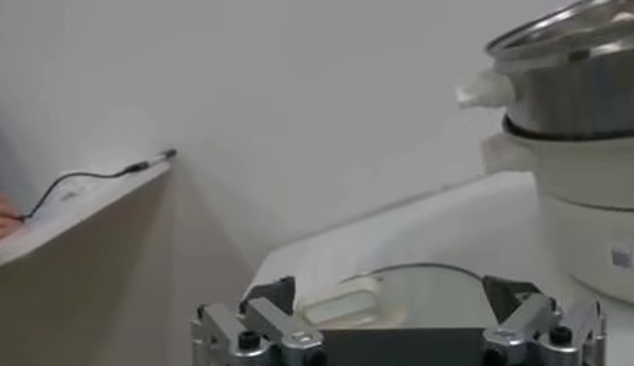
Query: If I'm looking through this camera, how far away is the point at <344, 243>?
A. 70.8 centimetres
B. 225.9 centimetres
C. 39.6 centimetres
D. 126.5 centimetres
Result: A.
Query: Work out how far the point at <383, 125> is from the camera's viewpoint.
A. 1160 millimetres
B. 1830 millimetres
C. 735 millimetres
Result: C.
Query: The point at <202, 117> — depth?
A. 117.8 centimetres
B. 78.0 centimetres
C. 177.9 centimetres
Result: B.
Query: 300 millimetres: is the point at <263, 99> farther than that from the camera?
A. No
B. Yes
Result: B.
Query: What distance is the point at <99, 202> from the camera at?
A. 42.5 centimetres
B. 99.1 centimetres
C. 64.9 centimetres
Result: C.
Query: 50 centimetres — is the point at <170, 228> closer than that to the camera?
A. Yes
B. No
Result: B.
